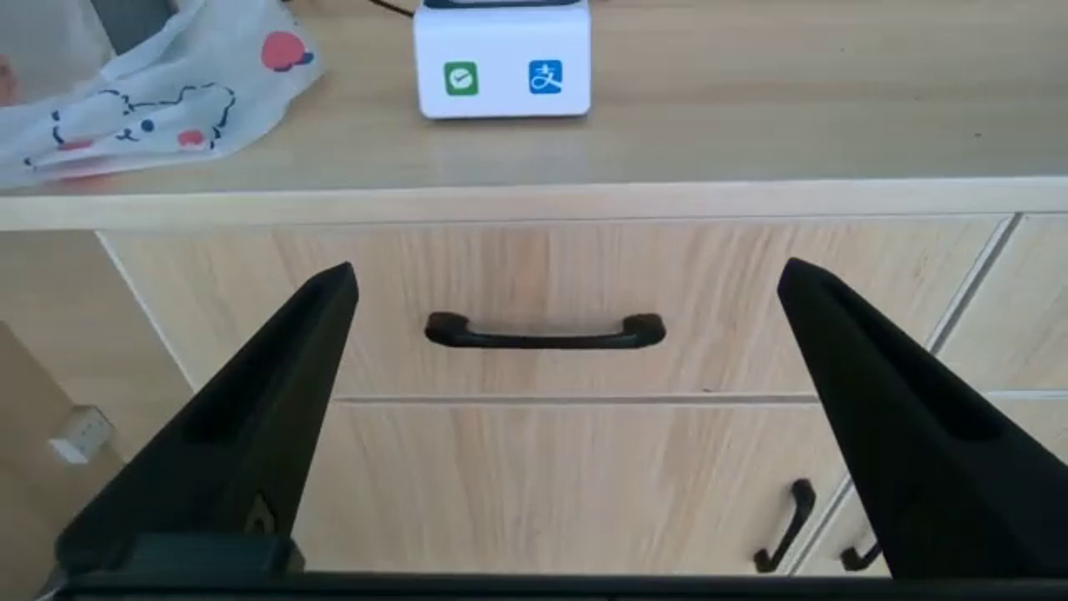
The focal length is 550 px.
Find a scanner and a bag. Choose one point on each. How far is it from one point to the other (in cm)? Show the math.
Scanner: pixel (503, 75), depth: about 29.7 cm
Bag: pixel (167, 92), depth: about 27.2 cm
Difference across the image: about 16.7 cm
Depth difference = 29.7 - 27.2 = 2.5 cm
Total distance = sqrt(difference across the image^2 + depth difference^2) = sqrt(16.7^2 + 2.5^2) = 16.9 cm
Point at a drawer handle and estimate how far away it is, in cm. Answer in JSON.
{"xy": [546, 343], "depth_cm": 30.0}
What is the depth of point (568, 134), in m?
0.300
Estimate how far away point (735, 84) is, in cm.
36.2
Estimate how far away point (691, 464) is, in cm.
41.2
